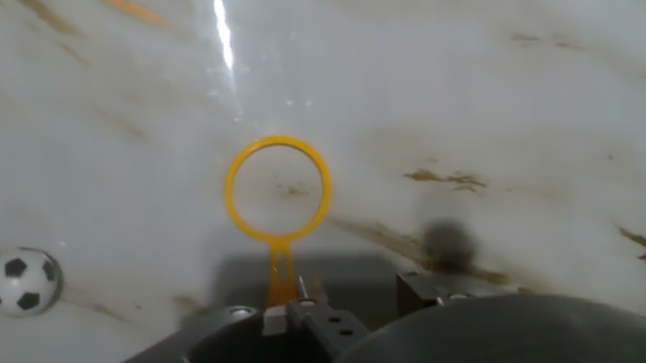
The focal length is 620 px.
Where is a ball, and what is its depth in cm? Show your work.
Pixel: (23, 273)
Edges: (23, 249), (23, 315)
Size in the image = 315 - 249 = 66 px
True size: about 3.3 cm
Distance = focal length * true size / size in the image = 620 * 3.3 / 66 = 31.0 cm
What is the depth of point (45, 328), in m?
0.34
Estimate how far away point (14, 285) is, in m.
0.30
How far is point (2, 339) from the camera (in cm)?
33.9
